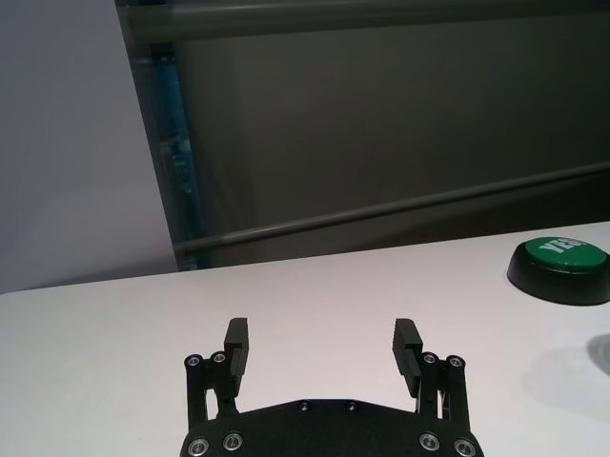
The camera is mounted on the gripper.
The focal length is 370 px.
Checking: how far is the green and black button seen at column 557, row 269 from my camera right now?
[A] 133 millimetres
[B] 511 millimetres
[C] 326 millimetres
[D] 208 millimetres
C
